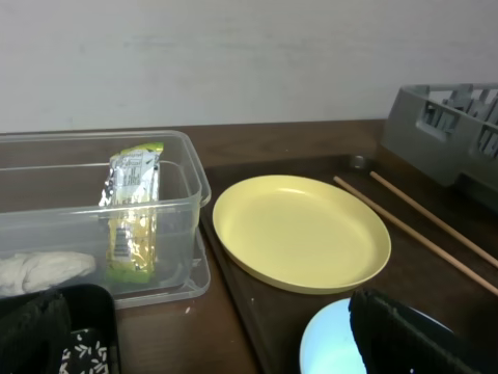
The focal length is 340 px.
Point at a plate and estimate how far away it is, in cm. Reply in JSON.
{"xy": [303, 235], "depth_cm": 36.7}
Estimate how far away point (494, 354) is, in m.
0.263
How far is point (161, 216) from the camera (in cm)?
24.9
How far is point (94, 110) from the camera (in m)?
0.569
